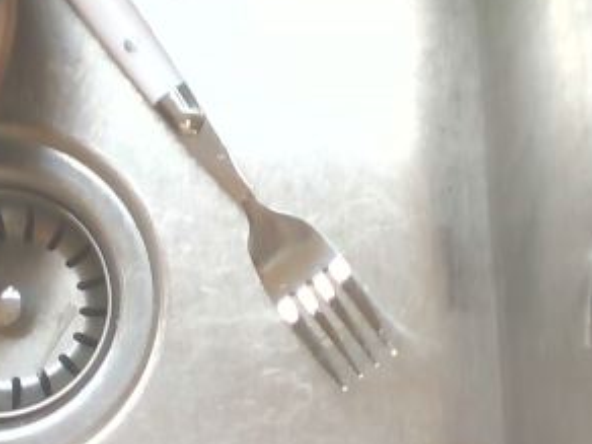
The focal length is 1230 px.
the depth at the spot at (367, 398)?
Estimated at 0.370 m.
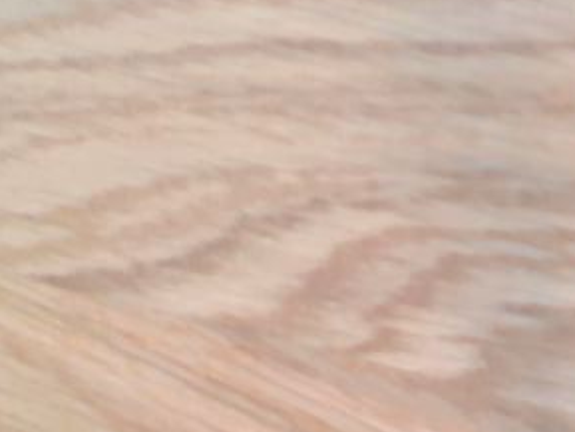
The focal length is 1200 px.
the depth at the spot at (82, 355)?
Estimated at 0.150 m.
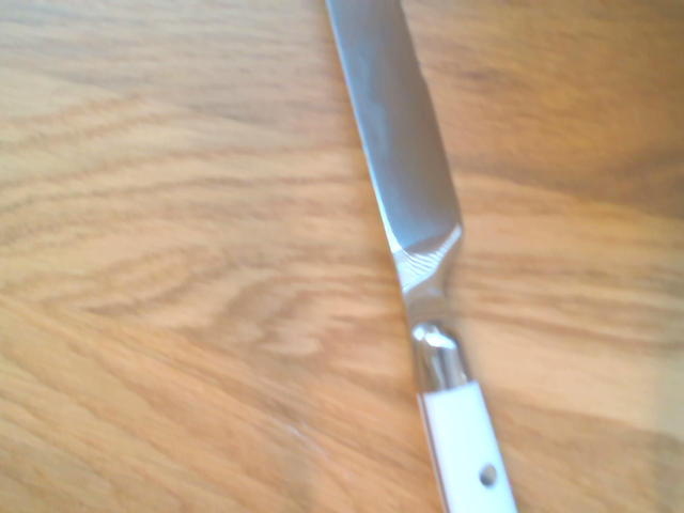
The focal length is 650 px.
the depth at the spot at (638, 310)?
Estimated at 0.153 m.
